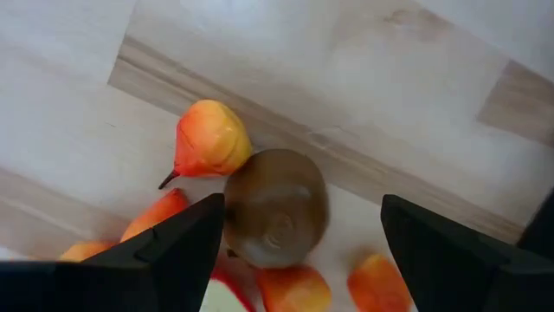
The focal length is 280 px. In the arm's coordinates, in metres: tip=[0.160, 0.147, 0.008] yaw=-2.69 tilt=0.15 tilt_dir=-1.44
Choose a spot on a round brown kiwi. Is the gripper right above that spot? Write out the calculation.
Round brown kiwi: pixel (276, 206)
Spot straight below the gripper: (305, 205)
Offset right in the image: about -0.011 m
Offset up in the image: about 0.001 m
Image right, in the arm's axes = (cos(yaw), sin(yaw)) = (cos(-2.69), sin(-2.69)) = (-0.900, -0.436)
Image up, in the arm's axes = (-sin(yaw), cos(yaw)) = (0.436, -0.900)
Move = offset right * image right + offset up * image up = -0.011 * (-0.900, -0.436) + 0.001 * (0.436, -0.900) = (0.010, 0.004) m
Target = tip + move = (0.160, 0.147) + (0.010, 0.004) = (0.170, 0.151) m
Length of the move = sqrt(0.010^2 + 0.004^2) = 0.011 m
Lined up (within 0.02 m)? 0.011 < 0.02, so yes
